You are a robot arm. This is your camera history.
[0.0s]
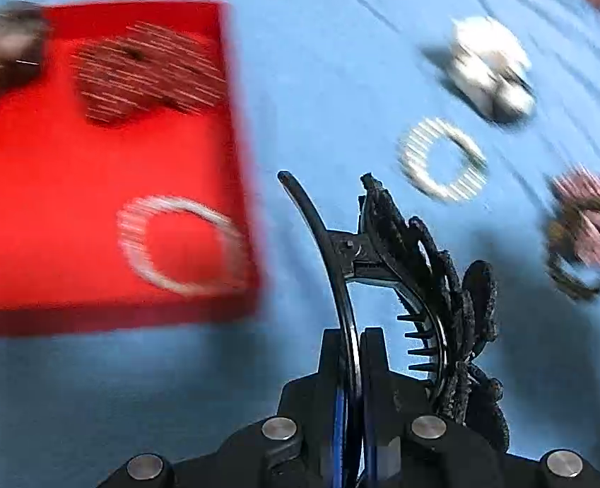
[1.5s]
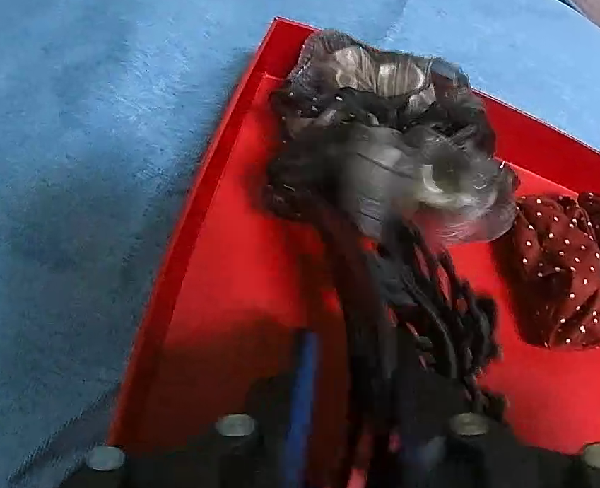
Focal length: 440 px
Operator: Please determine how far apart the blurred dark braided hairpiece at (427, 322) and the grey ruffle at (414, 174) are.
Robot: 4.5 cm
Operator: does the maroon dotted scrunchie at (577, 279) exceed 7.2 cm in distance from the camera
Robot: yes
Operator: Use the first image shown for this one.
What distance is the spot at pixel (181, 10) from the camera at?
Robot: 28.6 cm
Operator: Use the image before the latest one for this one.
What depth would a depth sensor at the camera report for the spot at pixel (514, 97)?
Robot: 32.1 cm
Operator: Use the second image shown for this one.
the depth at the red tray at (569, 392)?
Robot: 15.9 cm
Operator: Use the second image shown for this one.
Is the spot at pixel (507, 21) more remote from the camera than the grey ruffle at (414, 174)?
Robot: yes
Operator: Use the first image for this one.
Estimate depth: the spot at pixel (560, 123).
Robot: 35.9 cm
